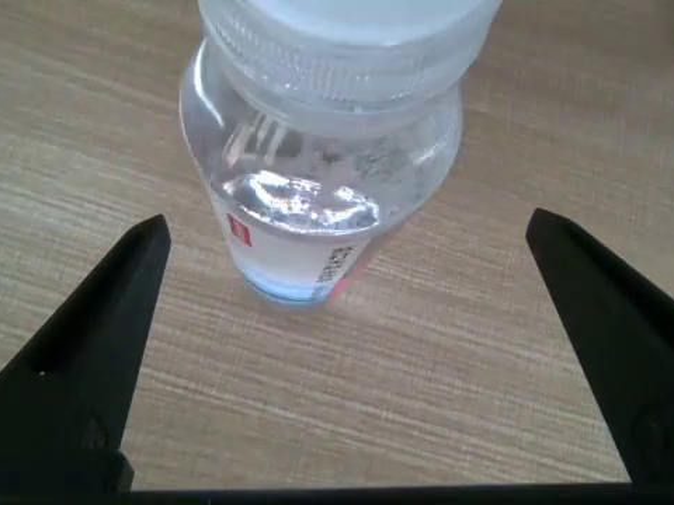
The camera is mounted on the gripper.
From where the picture was taken, the spot at (x=256, y=410) is about 22.6 centimeters away.
Between the spot at (x=18, y=376) and the spot at (x=532, y=347), the more distant from the lens is the spot at (x=532, y=347).
From the viewpoint of this photo, the spot at (x=608, y=169) is 28.6 centimeters away.
The distance between the lens and the spot at (x=413, y=268) is 25.4 centimeters.
The spot at (x=348, y=355) is at a depth of 23.9 centimeters.
Judging by eye, the spot at (x=496, y=133) is 28.0 centimeters from the camera.
